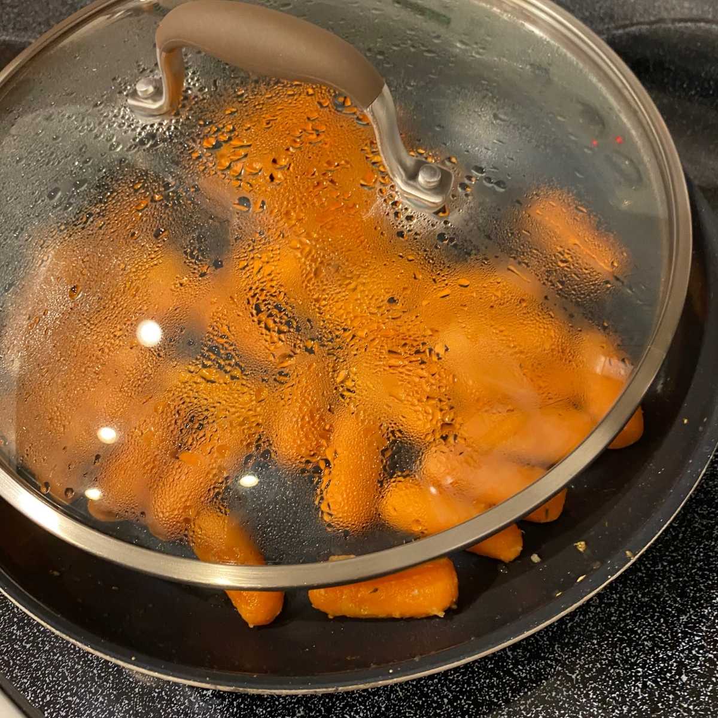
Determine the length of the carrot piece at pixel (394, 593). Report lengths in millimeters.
I make the carrot piece at pixel (394, 593) about 54 millimetres.
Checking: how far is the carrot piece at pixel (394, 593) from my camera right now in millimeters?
Around 389 millimetres.
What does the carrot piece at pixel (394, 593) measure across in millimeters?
I'd estimate 16 millimetres.
